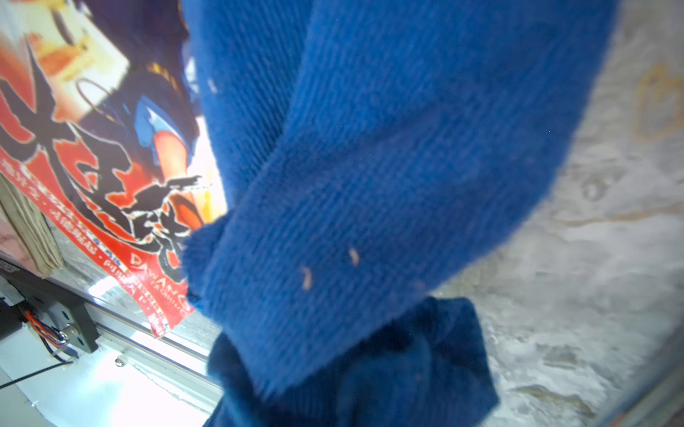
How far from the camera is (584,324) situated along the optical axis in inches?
3.44

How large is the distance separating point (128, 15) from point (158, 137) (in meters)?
0.037

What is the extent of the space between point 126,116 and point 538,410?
21.3cm

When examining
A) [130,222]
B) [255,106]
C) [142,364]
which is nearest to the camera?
[255,106]

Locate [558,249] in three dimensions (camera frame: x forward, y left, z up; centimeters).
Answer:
(8.1, -7.3, -1.2)

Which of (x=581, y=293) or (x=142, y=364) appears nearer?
(x=581, y=293)

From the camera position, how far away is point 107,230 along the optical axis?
0.135 meters

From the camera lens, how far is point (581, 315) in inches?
3.41

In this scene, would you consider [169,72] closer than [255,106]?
No

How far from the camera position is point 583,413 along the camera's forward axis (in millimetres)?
102

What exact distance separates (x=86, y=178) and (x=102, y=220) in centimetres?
2.3

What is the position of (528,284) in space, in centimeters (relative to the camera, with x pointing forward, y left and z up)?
(8.8, -6.9, -2.6)

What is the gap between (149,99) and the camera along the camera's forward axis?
0.090 meters

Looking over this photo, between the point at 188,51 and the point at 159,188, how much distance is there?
5.9 centimetres

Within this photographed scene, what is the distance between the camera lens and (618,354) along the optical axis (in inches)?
3.45

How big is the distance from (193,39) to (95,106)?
70 mm

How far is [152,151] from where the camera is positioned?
10.1 cm

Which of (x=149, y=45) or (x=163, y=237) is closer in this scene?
(x=149, y=45)

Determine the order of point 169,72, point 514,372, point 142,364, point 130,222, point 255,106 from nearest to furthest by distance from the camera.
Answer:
1. point 255,106
2. point 169,72
3. point 514,372
4. point 130,222
5. point 142,364

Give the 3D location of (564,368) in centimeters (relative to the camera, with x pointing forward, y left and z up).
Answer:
(9.6, -9.0, -5.9)

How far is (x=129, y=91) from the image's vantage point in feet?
0.298

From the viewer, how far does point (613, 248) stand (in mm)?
76
